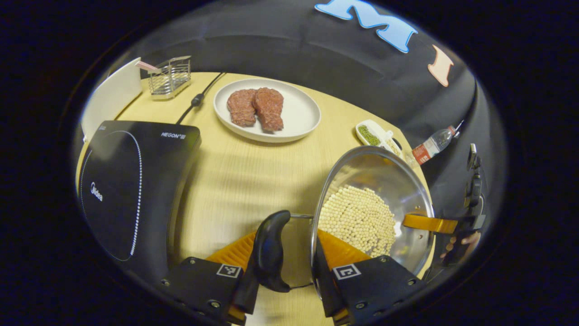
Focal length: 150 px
1. what depth is point (289, 247) at
About 153 mm.
2. What's the distance to point (235, 167) from the camera position?
About 191 mm.
3. Work out how far point (285, 82) is from the camera's viewpoint.
About 404 mm.
4. Tell me the distance from the camera to point (230, 223).
About 147 mm.
5. Is it the case that point (191, 92) is closer to the camera than point (388, 104)?
Yes.
